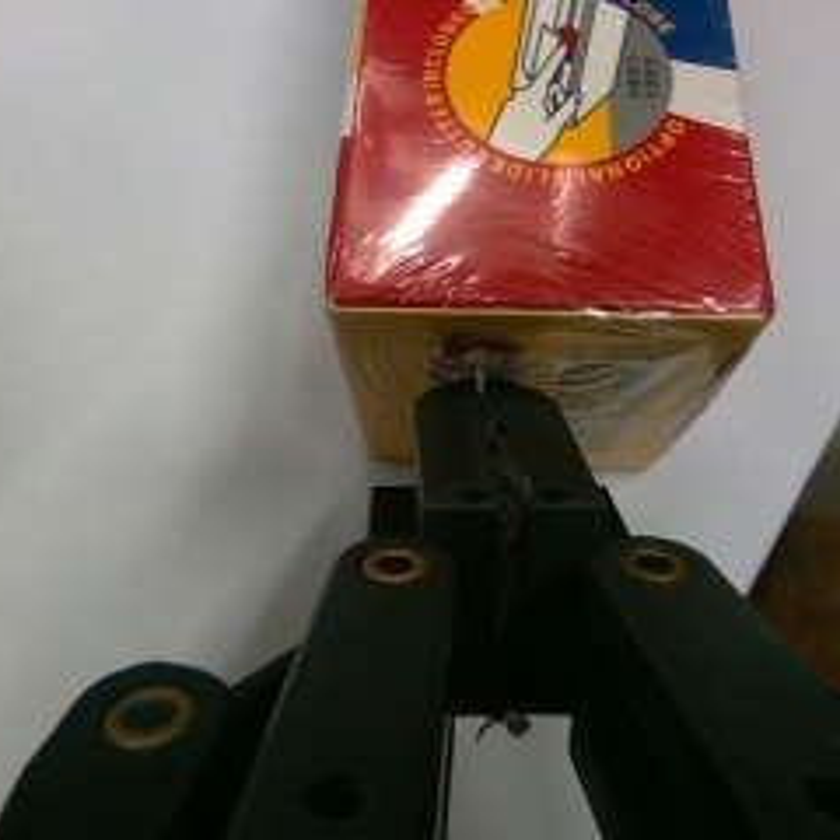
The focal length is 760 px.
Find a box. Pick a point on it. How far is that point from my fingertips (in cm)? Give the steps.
Where the fingertips would meet: pixel (474, 470), depth ≈ 11.4 cm
Box: pixel (544, 243), depth ≈ 9.6 cm
Forward = object depth - fingertip depth = 9.6 - 11.4 = -1.8 cm
Right of the fingertips ≈ 0.7 cm
Down from the fingertips ≈ -3.0 cm
Straight-line distance = √(forward² + right² + down²) = √((-1.8)² + 0.7² + (-3.0)²) = 3.6 cm
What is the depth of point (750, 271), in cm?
9.4
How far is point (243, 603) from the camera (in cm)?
12.8
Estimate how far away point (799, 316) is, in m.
0.145
